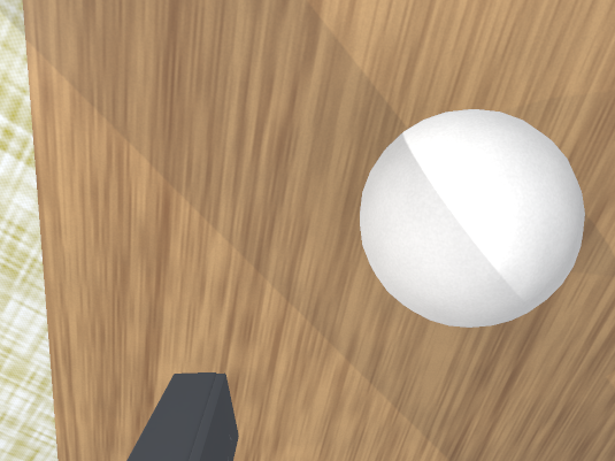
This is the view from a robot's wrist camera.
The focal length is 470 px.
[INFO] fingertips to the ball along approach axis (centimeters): 4.0
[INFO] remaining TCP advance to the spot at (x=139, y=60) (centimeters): 10.6
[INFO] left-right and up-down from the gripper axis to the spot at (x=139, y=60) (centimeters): left: 10.0 and up: 4.4
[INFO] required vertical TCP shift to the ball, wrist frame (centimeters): up: 1.7
